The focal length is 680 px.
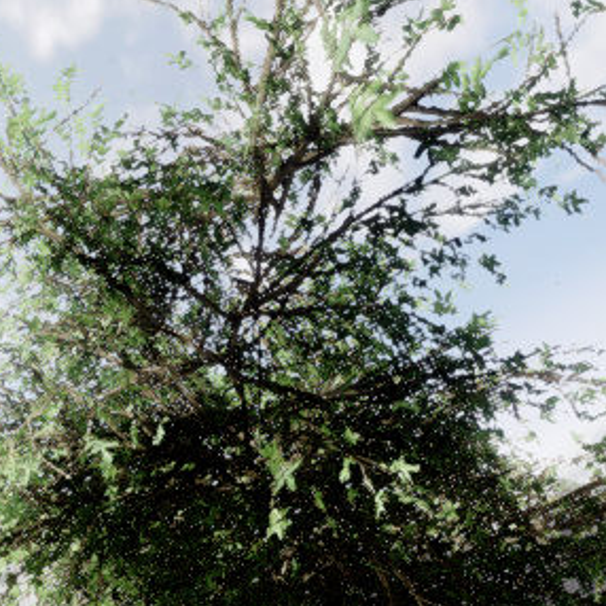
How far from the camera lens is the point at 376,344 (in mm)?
3010

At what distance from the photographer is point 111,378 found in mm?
2508

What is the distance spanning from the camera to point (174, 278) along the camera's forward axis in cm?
252

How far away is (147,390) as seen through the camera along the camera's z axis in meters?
2.70

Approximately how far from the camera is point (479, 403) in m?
3.03

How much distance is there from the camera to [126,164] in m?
2.28

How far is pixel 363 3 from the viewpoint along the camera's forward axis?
1276 millimetres

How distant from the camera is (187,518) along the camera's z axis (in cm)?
281

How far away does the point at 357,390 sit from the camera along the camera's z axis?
10.5 feet
